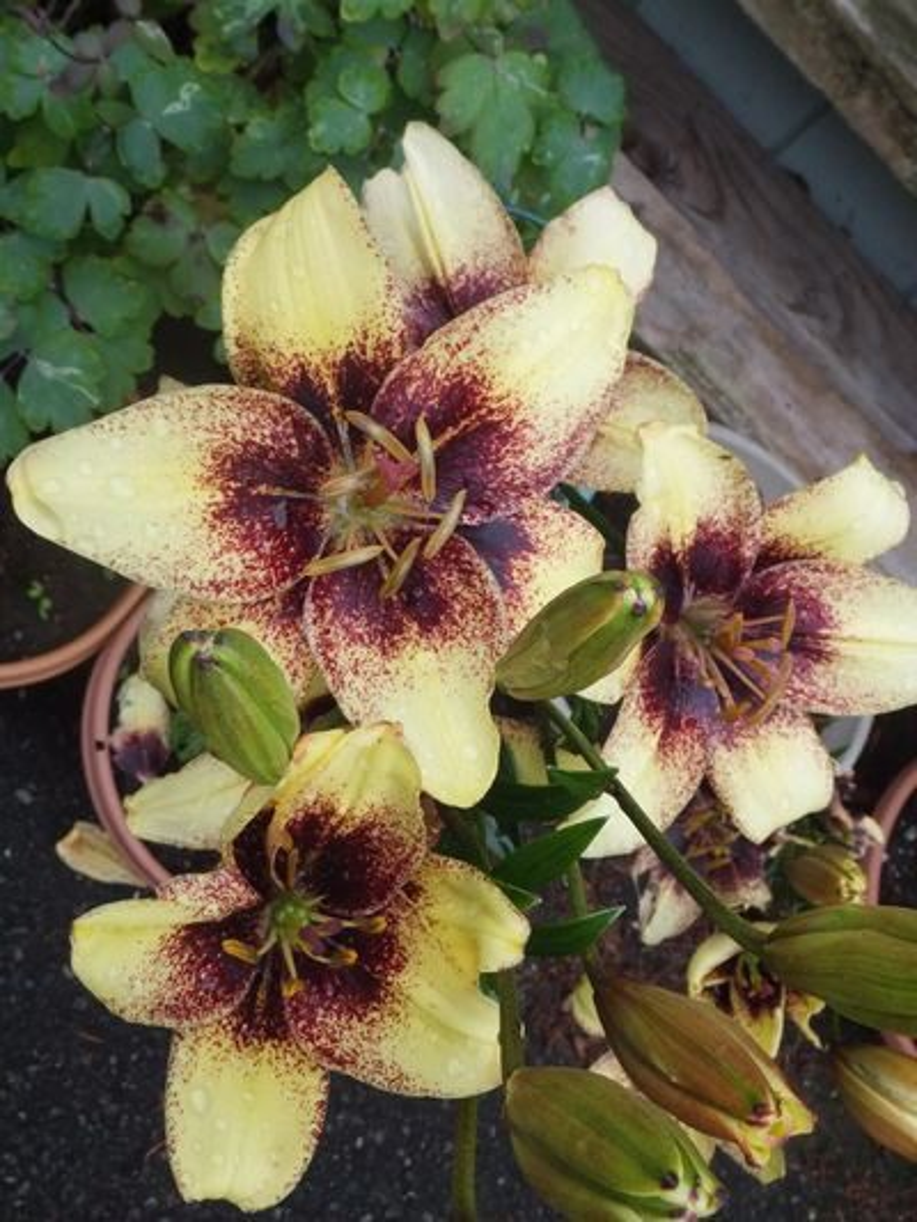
Query: How wide is the speckled petal at 418,661, for grasping purposes? (in millimetres) Just the number.
Result: 49
Query: width of the pale yellow petal at 184,491? (in millimetres) Just the number.
Result: 53
Query: Do you know how wide the lily bud at 604,1149 is? (in millimetres) Just the number.
Result: 35
Query: What is the true 3D distance from the pale yellow petal at 184,491 to the speckled petal at 418,661? (in millimetres) Just the number.
Result: 77
